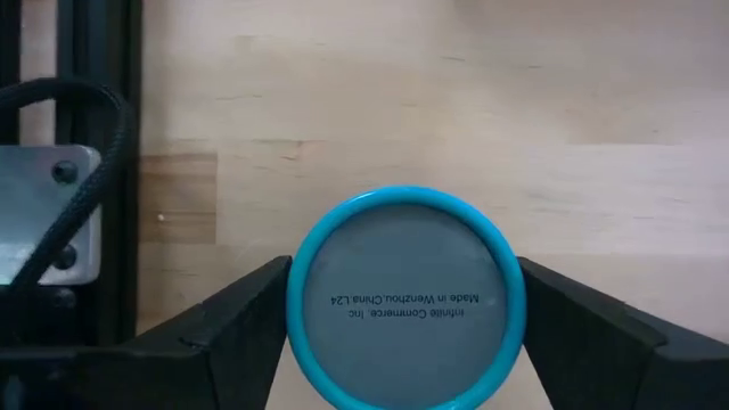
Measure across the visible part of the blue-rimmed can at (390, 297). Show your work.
True size ≈ 6.0 cm
Endpoints: (287, 297), (525, 297)
Apparent size = 525 - 287 = 238 px
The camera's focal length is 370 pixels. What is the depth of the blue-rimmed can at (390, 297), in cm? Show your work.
Distance from the camera = focal length · true size / apparent size = 370 · 6.0 / 238 = 9.3 cm
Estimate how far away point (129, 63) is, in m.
0.149
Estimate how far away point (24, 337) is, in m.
0.122
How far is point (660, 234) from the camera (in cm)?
14.9
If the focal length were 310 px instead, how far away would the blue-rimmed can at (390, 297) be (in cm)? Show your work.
Distance from the camera = focal length · true size / apparent size = 310 · 6.0 / 238 = 7.8 cm
